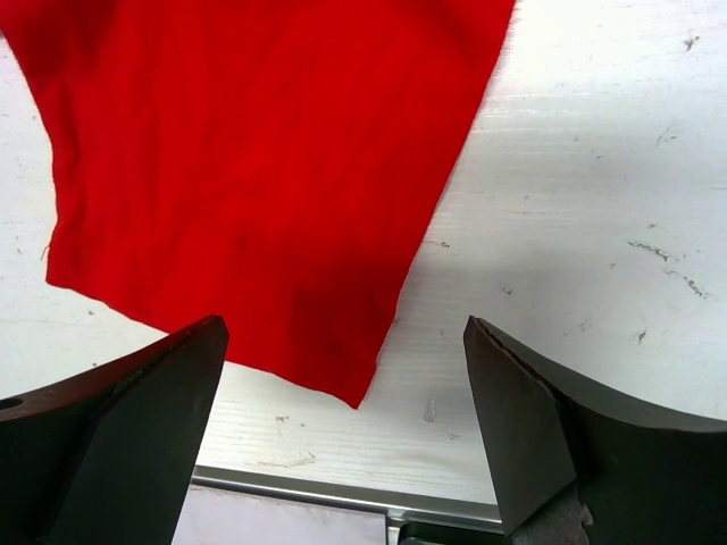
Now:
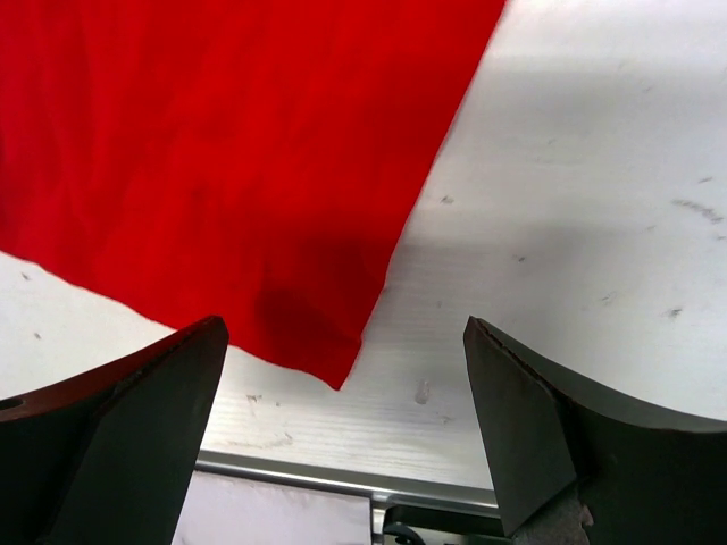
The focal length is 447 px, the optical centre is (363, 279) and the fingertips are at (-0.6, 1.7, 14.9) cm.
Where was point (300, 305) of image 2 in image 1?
[323, 333]
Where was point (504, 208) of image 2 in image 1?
[492, 250]
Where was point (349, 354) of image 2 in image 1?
[365, 376]
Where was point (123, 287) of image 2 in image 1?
[171, 319]
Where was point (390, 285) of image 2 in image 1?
[400, 316]
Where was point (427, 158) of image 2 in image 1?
[429, 206]
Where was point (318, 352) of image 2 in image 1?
[338, 374]
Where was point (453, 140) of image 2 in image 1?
[449, 195]
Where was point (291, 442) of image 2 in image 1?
[314, 461]
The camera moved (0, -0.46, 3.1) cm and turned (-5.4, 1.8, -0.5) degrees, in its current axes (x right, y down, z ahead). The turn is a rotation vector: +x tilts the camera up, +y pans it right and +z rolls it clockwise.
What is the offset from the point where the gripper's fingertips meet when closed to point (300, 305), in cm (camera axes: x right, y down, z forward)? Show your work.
Match in image 1: (323, 333)
Lens distortion: small
Without the rotation = (323, 333) rotated by (5.4, -1.8, 0.5) degrees = (309, 290)
Parallax in y = 290 - 305 = -15 px
Pixels from centre = 290 - 279 = 11 px
Depth = (focal length * move down - pixels from centre * move ahead) / parallax = (447 * (-0.46) - 11 * 3.1) / (-15) = (-205.62 - 34.1) / (-15) = -239.72 / (-15) = 16.0 cm
Right of the camera = (x - centre x) * depth / focal length = (300 - 363) * 16.0 / 447 = -2.3 cm
Down from the camera = (y - centre y) * depth / focal length = (305 - 279) * 16.0 / 447 = 0.9 cm
From the fingertips = (right, down, depth) - fingertips = (-2.3, 0.9, 16.0) - (-0.6, 1.7, 14.9) = (-1.7, -0.8, 1.1) cm
Between the fingers? maybe
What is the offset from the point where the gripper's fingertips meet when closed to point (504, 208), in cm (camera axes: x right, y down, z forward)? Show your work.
Match in image 1: (492, 250)
Lens distortion: small
Without the rotation = (492, 250) rotated by (5.4, -1.8, 0.5) degrees = (479, 209)
Parallax in x = 479 - 504 = -25 px
Pixels from centre = 479 - 363 = 116 px
Depth = (focal length * move right - pixels from centre * move ahead) / parallax = (447 * 0 - 116 * 3.1) / (-25) = (0 - 359.6) / (-25) = -359.6 / (-25) = 14.4 cm
Right of the camera = (x - centre x) * depth / focal length = (504 - 363) * 14.4 / 447 = 4.5 cm
Down from the camera = (y - centre y) * depth / focal length = (208 - 279) * 14.4 / 447 = -2.3 cm
From the fingertips = (right, down, depth) - fingertips = (4.5, -2.3, 14.4) - (-0.6, 1.7, 14.9) = (5.1, -4.0, -0.5) cm
Between the fingers? no
